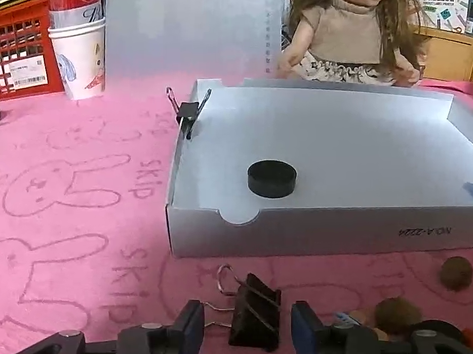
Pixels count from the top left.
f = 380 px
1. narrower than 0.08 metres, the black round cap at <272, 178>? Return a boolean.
true
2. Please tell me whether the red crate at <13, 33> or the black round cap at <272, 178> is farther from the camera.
red crate
